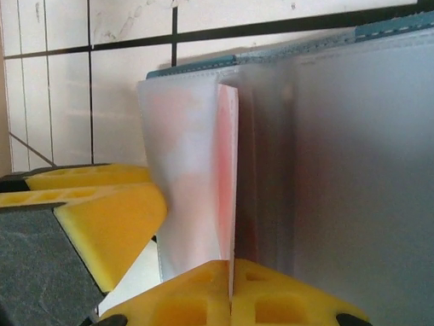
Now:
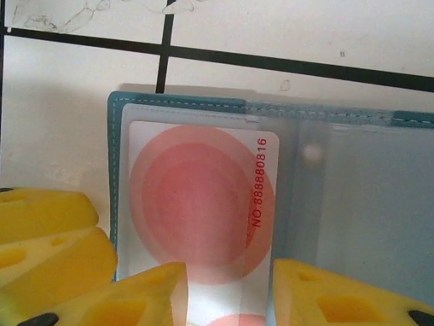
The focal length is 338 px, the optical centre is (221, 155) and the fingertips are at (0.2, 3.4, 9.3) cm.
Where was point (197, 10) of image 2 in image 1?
out of view
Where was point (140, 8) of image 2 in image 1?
[158, 8]
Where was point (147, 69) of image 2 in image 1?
[165, 57]
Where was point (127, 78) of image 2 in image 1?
[154, 67]
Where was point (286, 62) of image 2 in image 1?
[253, 26]
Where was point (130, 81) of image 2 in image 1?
[156, 67]
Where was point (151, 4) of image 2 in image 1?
[164, 2]
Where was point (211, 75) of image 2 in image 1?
[204, 52]
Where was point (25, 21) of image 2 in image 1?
[100, 38]
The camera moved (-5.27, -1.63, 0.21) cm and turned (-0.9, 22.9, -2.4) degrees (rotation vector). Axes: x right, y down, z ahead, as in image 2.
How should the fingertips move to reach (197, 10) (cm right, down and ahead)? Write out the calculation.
Same point in image 1: out of view, so can't triangulate
Depth ~ 11.8 cm
Right of the camera = (x - centre x) * depth / focal length = (197 - 221) * 11.8 / 338 = -0.8 cm
Down from the camera = (y - centre y) * depth / focal length = (10 - 155) * 11.8 / 338 = -5.1 cm
Offset = (right, down, depth) - fingertips = (-0.8, -5.1, 11.8) - (0.2, 3.4, 9.3) = (-1.0, -8.5, 2.5) cm
Between the fingers? no
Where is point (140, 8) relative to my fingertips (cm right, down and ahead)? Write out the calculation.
Same point in image 1: (158, 8)
Lens distortion: small
Without the rotation = (158, 8) rotated by (0.9, -22.9, 2.4) degrees = (5, -31)
Shift in x = 5 - 140 = -135 px
Pixels from centre = 5 - 221 = -216 px
Depth = (focal length * move right - pixels from centre * move ahead) / shift = (338 * (-5.27) - (-216) * 0.21) / (-135) = (-1781.26 - (-45.36)) / (-135) = -1735.9 / (-135) = 12.9 cm
Right of the camera = (x - centre x) * depth / focal length = (140 - 221) * 12.9 / 338 = -3.1 cm
Down from the camera = (y - centre y) * depth / focal length = (8 - 155) * 12.9 / 338 = -5.6 cm
Offset = (right, down, depth) - fingertips = (-3.1, -5.6, 12.9) - (0.2, 3.4, 9.3) = (-3.3, -9.0, 3.6) cm
Between the fingers? no
